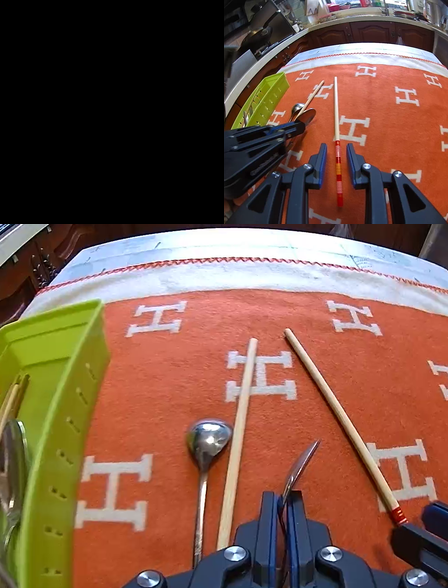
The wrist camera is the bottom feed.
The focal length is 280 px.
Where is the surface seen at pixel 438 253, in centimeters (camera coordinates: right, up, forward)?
(68.4, 55.5, 62.2)

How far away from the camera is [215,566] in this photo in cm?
7.2

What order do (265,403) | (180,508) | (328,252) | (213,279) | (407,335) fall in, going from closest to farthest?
(180,508)
(265,403)
(407,335)
(213,279)
(328,252)

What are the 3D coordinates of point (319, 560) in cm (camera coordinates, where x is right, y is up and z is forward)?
(2.7, -4.7, 7.0)

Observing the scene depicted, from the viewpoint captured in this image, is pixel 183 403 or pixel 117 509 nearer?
pixel 117 509

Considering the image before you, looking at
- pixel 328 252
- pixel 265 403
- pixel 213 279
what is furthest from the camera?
pixel 328 252

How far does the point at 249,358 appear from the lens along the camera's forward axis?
191 millimetres

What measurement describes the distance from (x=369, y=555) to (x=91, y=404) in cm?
19.0

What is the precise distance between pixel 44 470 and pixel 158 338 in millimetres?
134

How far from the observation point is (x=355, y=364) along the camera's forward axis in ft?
0.62

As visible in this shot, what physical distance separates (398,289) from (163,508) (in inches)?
13.06

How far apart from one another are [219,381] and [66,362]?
13.2 centimetres

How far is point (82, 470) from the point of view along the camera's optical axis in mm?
150

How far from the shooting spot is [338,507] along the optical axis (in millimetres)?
130

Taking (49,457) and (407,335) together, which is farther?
(407,335)

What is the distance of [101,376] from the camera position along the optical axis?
7.37 inches

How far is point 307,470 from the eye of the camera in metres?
0.14

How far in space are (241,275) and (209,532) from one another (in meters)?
0.24

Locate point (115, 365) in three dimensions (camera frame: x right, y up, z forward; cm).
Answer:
(-8.3, 3.1, 19.7)

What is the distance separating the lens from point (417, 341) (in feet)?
0.68

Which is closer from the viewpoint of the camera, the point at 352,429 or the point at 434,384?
the point at 352,429

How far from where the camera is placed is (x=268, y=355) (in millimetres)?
194

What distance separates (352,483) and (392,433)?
48 mm
